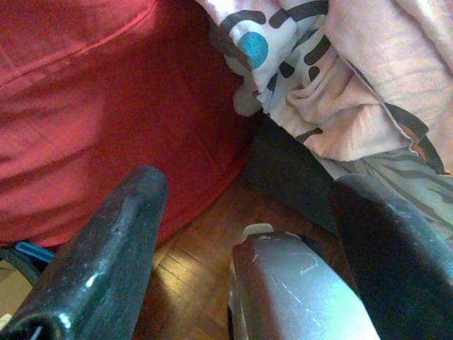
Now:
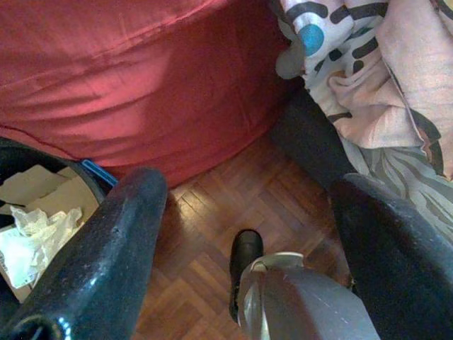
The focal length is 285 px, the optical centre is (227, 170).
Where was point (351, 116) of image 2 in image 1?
[321, 131]
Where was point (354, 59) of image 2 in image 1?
[308, 66]
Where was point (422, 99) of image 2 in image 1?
[395, 89]
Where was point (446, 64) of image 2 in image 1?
[411, 45]
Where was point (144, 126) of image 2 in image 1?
[89, 188]
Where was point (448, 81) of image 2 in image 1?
[418, 65]
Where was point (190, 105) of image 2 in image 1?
[144, 157]
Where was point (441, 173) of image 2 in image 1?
[442, 172]
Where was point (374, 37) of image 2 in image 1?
[323, 37]
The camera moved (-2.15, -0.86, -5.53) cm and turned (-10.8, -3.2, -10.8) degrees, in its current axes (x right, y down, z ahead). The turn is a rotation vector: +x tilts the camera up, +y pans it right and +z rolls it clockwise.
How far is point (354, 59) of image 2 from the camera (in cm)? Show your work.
Match in image 1: (308, 66)
Lens distortion: small
With the camera's turn undone = (308, 66) rotated by (10.8, 3.2, 10.8) degrees = (359, 19)
Disparity in y = 19 − 59 = -40 px
Pixels from centre = 19 − 170 = -151 px
Depth = (focal length × move down − pixels from centre × move ahead) / disparity = (285 × (-0.86) − (-151) × (-5.53)) / (-40) = (-245.1 − 835.03) / (-40) = -1080.13 / (-40) = 27.0 cm
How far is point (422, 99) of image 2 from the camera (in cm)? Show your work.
Match in image 1: (395, 89)
Lens distortion: small
With the camera's turn undone = (395, 89) rotated by (10.8, 3.2, 10.8) degrees = (448, 62)
Disparity in y = 62 − 99 = -37 px
Pixels from centre = 62 − 170 = -108 px
Depth = (focal length × move down − pixels from centre × move ahead) / disparity = (285 × (-0.86) − (-108) × (-5.53)) / (-37) = (-245.1 − 597.24) / (-37) = -842.34 / (-37) = 22.8 cm
